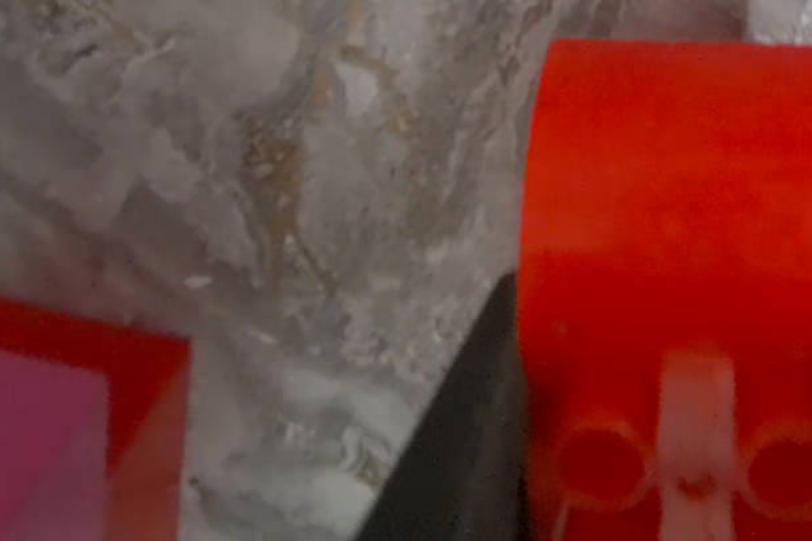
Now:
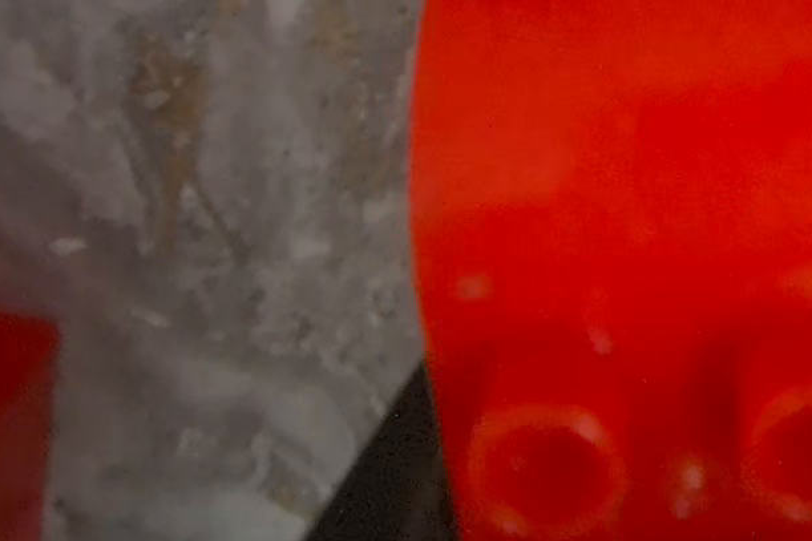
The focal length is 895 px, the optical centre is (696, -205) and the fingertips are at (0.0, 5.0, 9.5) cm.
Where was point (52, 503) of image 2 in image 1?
[187, 480]
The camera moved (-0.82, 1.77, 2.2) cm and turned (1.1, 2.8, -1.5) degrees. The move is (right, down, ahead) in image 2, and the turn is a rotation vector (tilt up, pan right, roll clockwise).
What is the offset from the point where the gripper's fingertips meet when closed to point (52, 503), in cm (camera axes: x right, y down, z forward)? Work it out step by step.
In image 1: (187, 480)
Lens distortion: small, but non-square pixels can throw off triangulation
Estimated depth ≈ 10.6 cm
Right of the camera ≈ -7.7 cm
Down from the camera ≈ 7.9 cm
From the fingertips = (right, down, depth) − fingertips = (-7.7, 7.9, 10.6) − (0.0, 5.0, 9.5) = (-7.7, 2.9, 1.1) cm
Between the fingers? no
